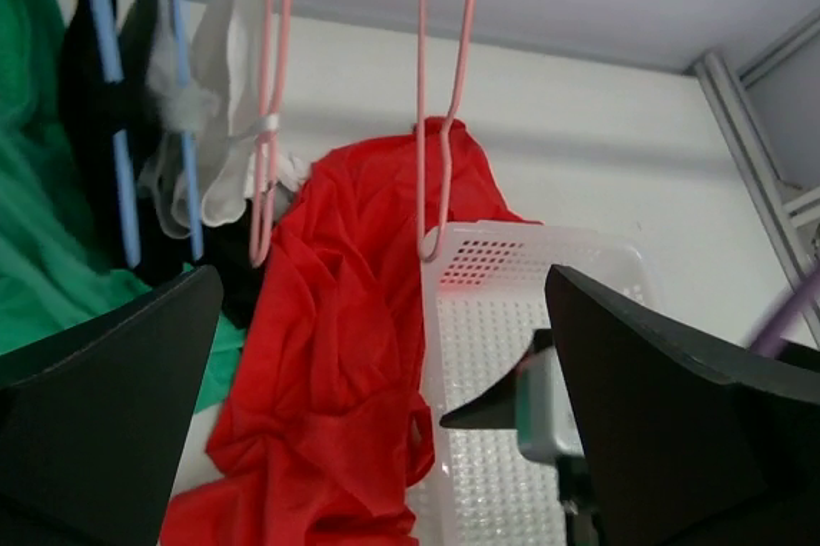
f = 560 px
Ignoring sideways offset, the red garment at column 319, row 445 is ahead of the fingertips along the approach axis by 6.1 cm.
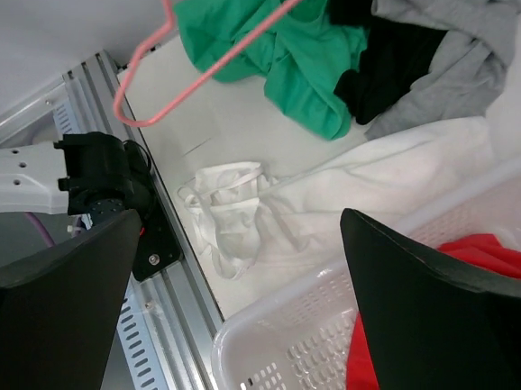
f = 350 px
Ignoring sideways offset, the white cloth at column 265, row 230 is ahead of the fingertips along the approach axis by 13.2 cm.
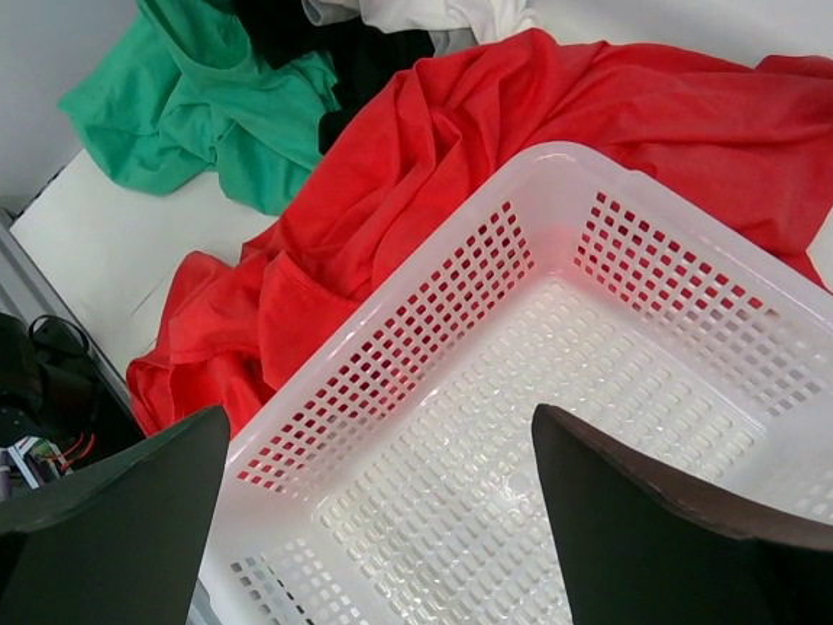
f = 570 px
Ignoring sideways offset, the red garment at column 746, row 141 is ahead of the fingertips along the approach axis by 27.4 cm.
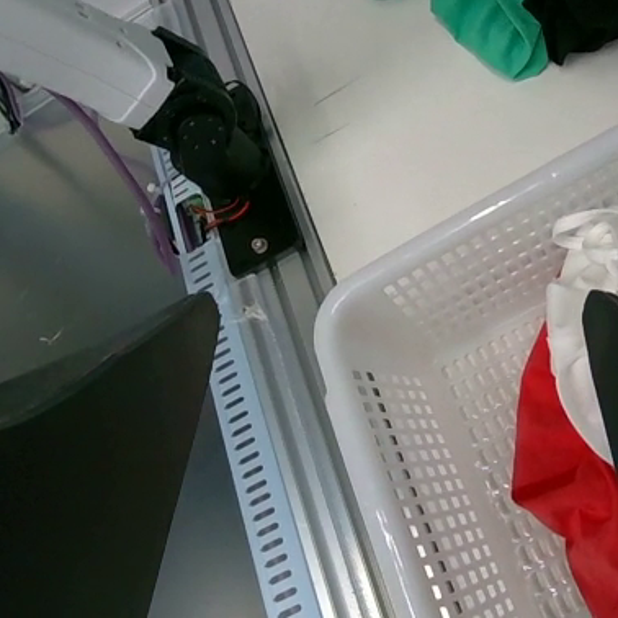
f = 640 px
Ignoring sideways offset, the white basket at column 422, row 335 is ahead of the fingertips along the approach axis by 14.4 cm.
